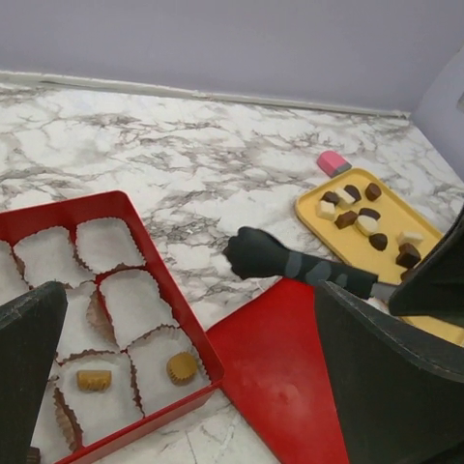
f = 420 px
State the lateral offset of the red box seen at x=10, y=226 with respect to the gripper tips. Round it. For the fingers to line up with the red box, the hand should shift 8 inches left.
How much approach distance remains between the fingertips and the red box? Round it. The approach-axis offset between the TCP and the red box is 8 inches.
